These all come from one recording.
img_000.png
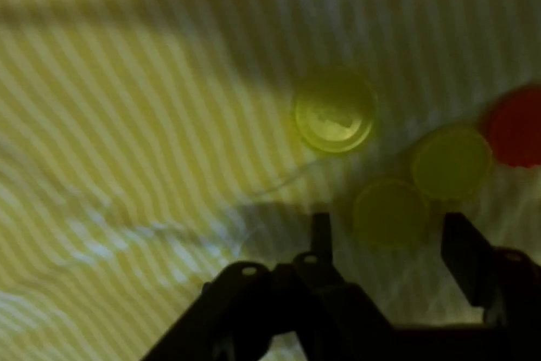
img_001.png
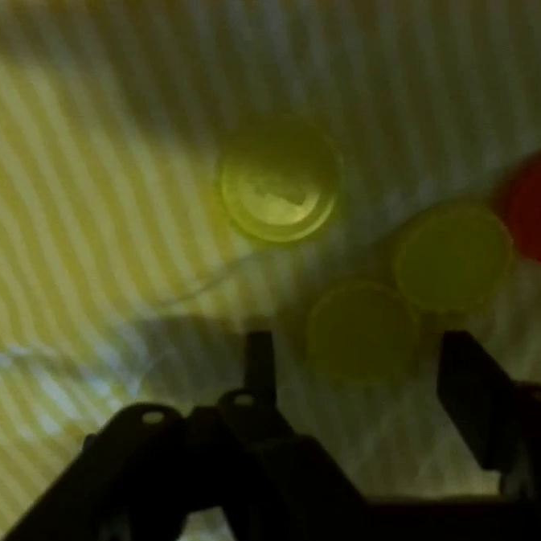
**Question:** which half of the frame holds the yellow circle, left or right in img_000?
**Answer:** Right

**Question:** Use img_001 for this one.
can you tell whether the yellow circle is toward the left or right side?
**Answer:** Right

